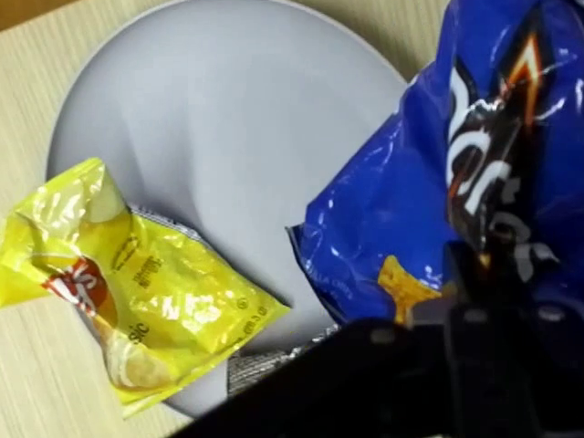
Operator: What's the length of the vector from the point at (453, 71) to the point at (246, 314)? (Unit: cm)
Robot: 26.9 cm
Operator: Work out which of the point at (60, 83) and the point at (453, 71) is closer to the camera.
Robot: the point at (453, 71)
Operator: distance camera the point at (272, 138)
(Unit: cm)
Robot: 38.4 cm
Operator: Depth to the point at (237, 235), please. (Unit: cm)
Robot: 40.6 cm
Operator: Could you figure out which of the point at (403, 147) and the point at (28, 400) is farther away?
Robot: the point at (28, 400)
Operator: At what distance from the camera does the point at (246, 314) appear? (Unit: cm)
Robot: 39.9 cm
